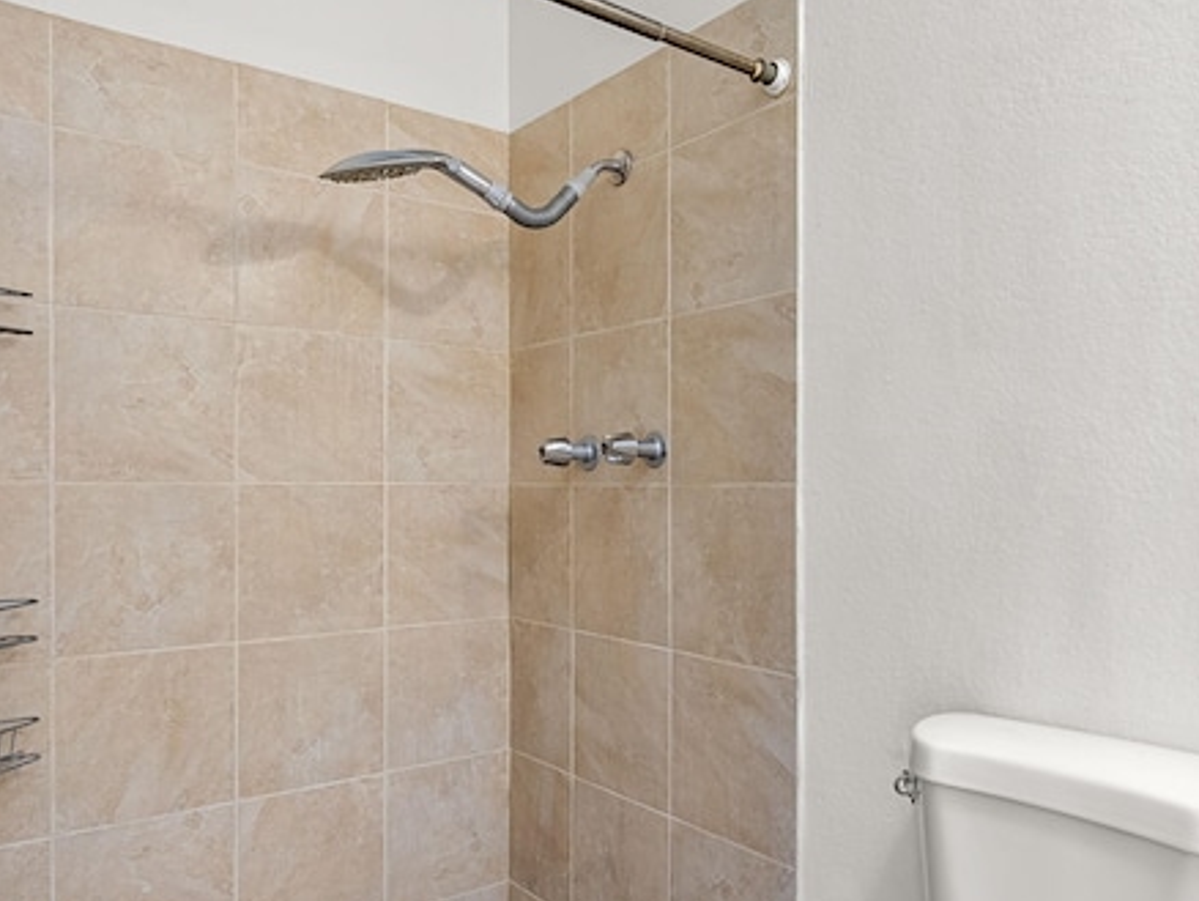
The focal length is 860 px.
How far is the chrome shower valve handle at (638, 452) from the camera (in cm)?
133.6
